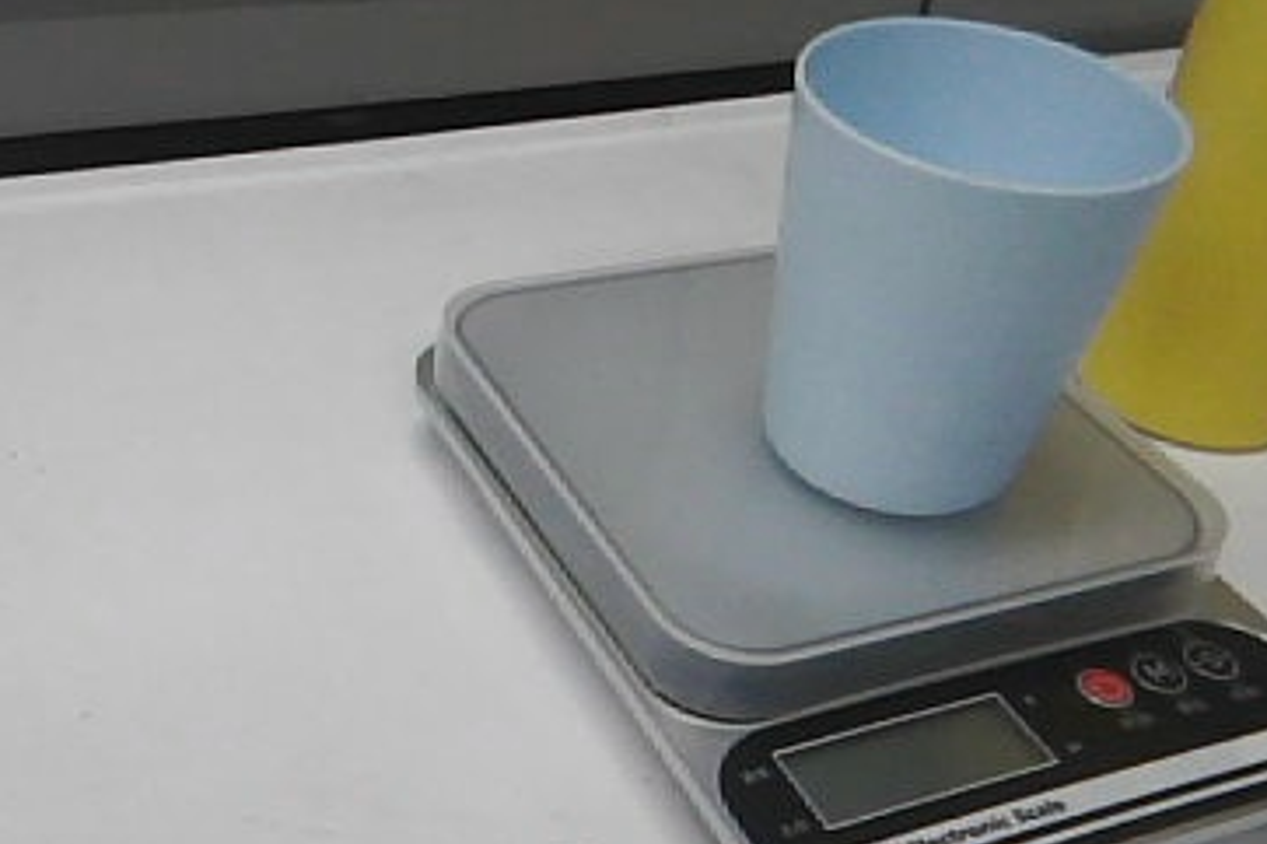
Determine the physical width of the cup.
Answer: 66mm.
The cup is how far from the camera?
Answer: 332mm.
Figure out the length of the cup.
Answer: 100mm.
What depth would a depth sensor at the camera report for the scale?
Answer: 347mm.
